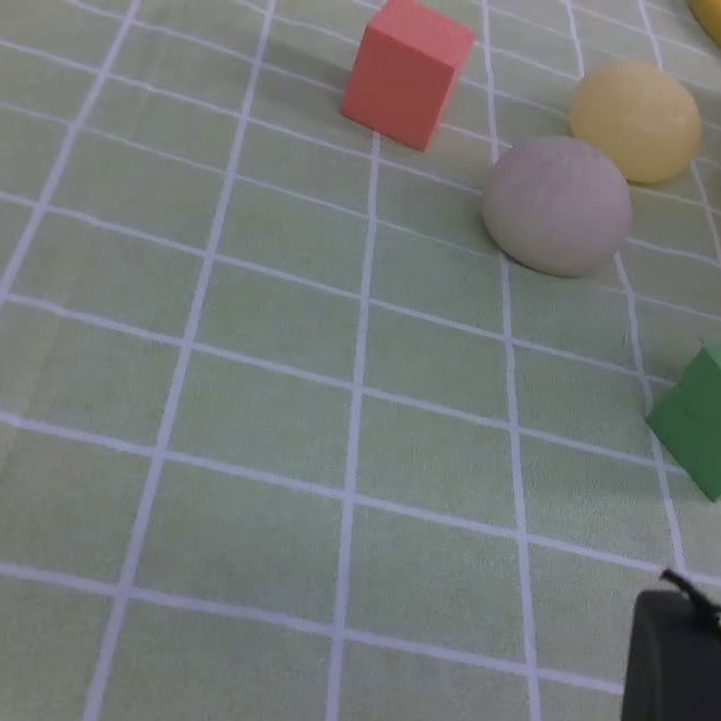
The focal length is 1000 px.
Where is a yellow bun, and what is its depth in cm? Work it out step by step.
Position in the image: (635, 109)
Edge pixels: (586, 76), (690, 162)
Size in the image = sqrt((690 - 586)**2 + (162 - 76)**2) = 135 px
Actual size ~ 5.4 cm
Distance = focal length * actual size / size in the image = 1000 * 5.4 / 135 = 40.0 cm
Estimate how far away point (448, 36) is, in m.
0.36
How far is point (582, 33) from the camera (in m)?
0.50
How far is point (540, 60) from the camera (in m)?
0.46
